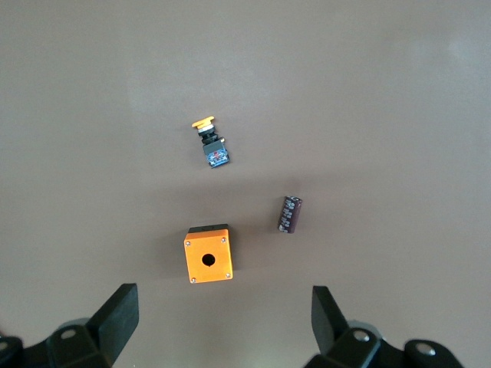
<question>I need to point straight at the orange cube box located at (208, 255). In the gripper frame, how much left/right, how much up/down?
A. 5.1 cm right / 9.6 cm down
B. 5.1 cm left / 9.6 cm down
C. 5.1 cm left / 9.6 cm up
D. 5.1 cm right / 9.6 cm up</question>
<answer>B.</answer>
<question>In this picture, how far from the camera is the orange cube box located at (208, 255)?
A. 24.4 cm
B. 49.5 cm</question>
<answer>B.</answer>
